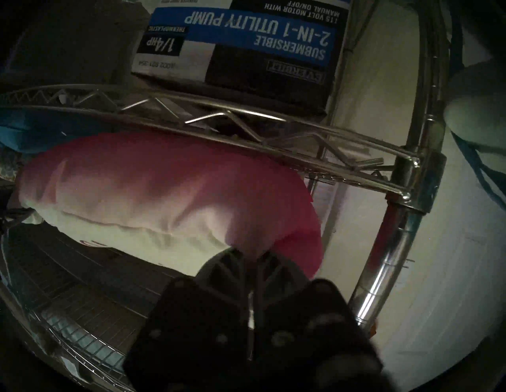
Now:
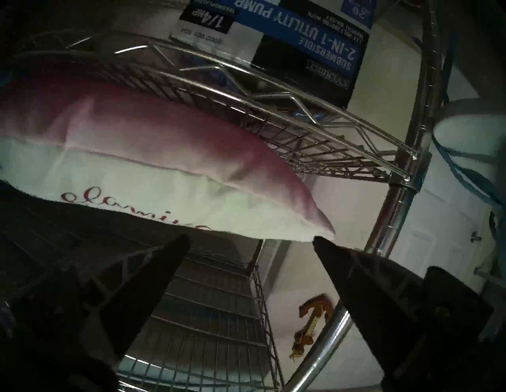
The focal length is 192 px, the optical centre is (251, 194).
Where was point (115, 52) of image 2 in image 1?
[76, 103]
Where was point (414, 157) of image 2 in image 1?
[416, 164]
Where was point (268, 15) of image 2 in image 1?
[219, 22]
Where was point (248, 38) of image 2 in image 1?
[199, 54]
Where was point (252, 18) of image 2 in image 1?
[202, 31]
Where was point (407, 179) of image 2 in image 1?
[407, 197]
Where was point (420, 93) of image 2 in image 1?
[423, 69]
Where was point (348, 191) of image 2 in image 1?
hidden
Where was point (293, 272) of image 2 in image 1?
hidden
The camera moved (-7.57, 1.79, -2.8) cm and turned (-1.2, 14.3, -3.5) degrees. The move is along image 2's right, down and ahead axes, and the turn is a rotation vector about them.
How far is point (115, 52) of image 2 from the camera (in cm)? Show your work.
Match in image 1: (76, 103)
Lens distortion: too large to triangulate
Depth ≈ 12.7 cm
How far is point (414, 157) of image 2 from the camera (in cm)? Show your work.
Match in image 1: (416, 164)
Lens distortion: too large to triangulate
Depth ≈ 16.0 cm
